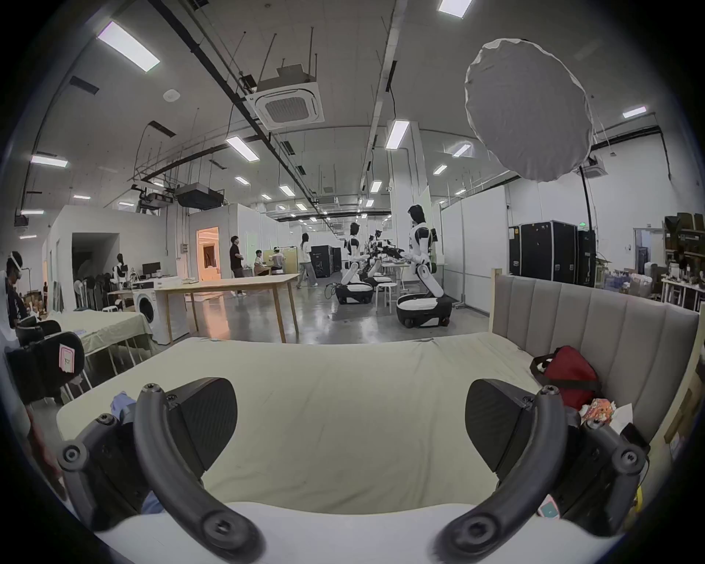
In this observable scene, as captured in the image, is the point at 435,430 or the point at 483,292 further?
the point at 483,292

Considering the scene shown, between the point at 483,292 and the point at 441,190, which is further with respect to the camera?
the point at 441,190

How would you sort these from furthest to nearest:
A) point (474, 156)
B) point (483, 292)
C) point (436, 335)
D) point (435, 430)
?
point (474, 156)
point (483, 292)
point (436, 335)
point (435, 430)

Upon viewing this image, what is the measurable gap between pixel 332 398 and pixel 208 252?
8263mm

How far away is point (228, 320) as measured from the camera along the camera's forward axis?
10.851 ft

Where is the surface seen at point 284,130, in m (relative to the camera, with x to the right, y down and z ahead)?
(-2.171, -4.837, 5.289)

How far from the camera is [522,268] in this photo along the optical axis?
336.0 centimetres

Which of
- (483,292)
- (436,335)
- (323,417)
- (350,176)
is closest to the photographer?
(323,417)

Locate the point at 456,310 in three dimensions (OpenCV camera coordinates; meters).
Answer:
(1.646, 0.453, 3.040)

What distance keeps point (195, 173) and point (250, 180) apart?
2.437 meters

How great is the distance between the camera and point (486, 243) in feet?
8.253

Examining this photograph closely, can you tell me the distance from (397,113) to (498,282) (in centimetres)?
616.6

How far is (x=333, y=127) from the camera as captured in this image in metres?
5.417

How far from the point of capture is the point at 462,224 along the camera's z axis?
3.055 meters

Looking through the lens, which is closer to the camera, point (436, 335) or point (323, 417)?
point (323, 417)

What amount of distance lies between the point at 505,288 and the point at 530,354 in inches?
15.04

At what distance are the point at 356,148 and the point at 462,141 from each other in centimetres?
396.7

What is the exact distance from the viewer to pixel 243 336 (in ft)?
8.318

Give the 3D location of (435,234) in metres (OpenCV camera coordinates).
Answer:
(1.026, -0.601, 2.420)

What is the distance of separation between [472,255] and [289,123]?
367.7cm

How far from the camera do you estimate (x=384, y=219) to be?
805.8 centimetres

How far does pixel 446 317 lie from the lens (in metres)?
2.404

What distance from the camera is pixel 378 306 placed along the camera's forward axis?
3707mm
